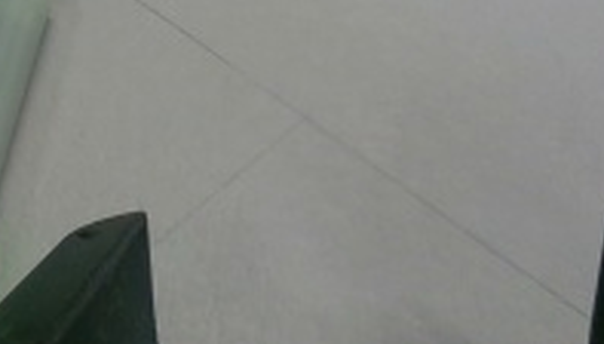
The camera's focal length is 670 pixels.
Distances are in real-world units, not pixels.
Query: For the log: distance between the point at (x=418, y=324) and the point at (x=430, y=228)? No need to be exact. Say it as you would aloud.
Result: Two centimetres
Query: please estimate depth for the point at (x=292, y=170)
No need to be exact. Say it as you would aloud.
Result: Sixteen centimetres
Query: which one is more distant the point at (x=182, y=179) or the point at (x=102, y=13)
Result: The point at (x=102, y=13)
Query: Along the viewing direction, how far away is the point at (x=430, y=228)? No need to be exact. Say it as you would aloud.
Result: Fifteen centimetres
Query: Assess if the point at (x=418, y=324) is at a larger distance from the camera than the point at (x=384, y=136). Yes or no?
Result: No
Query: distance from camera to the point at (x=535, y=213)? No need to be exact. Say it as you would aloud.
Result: Fifteen centimetres
